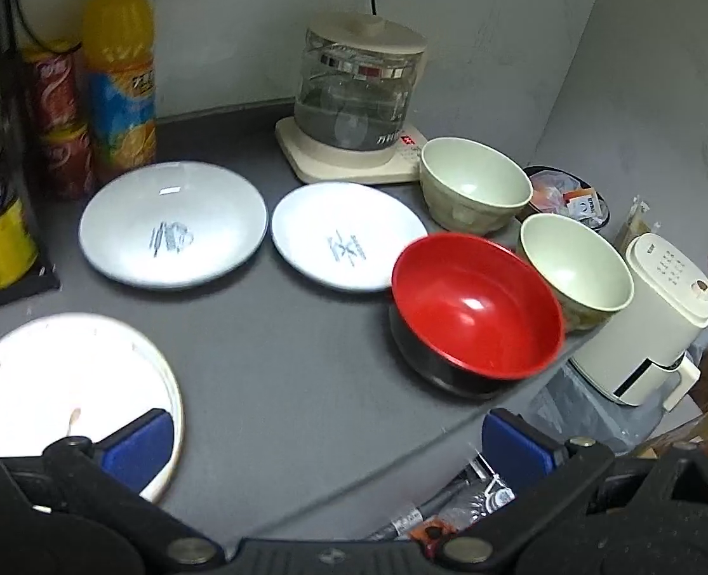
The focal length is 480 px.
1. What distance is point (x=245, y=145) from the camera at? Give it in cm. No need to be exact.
63 centimetres
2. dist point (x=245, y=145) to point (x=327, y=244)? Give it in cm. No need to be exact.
23 centimetres
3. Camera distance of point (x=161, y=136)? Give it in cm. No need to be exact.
57 centimetres
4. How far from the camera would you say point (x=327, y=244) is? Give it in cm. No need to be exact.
52 centimetres
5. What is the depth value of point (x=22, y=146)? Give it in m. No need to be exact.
0.45 metres
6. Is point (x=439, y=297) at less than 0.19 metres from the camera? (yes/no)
no
